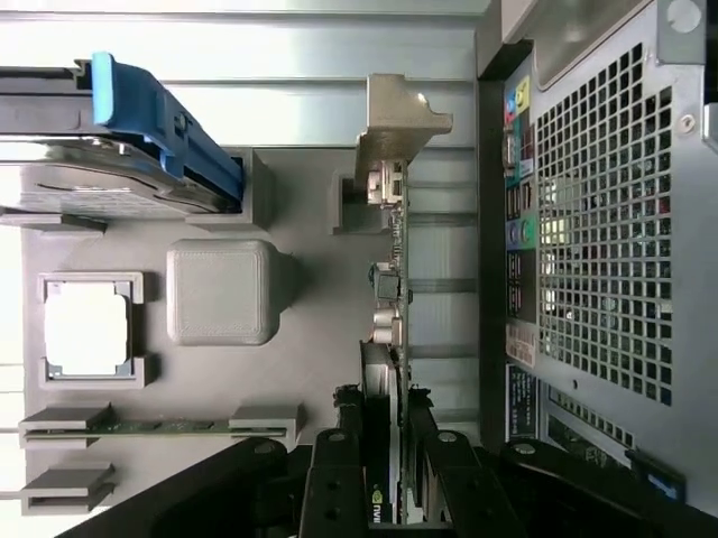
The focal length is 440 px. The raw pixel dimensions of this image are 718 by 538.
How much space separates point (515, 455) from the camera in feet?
0.326

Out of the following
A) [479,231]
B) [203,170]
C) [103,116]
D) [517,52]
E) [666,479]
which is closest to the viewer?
[103,116]

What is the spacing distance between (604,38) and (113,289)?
0.831 ft

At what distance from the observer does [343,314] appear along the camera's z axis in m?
0.258

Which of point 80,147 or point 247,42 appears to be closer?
point 80,147

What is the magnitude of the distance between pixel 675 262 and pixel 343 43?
214 mm

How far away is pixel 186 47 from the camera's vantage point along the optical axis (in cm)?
25.7

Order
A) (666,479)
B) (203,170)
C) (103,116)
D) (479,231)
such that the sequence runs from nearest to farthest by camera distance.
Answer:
(103,116) < (666,479) < (203,170) < (479,231)

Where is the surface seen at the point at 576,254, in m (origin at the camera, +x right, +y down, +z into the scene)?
(0.088, -0.008, 0.177)

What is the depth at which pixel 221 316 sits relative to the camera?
116 mm

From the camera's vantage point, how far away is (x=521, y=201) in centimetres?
22.8

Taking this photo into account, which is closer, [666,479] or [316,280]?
[666,479]

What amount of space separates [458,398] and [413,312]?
2.32 inches

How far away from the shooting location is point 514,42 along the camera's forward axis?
20.8 centimetres

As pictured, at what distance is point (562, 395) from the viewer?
0.195 m

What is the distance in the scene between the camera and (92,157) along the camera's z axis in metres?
0.114

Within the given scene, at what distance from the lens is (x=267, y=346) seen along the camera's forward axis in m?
0.256

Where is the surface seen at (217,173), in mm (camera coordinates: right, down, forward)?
(-57, -41, 178)

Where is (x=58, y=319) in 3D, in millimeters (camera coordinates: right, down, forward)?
(-161, 25, 236)

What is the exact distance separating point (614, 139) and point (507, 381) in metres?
0.145

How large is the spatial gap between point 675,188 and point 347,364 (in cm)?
18.3
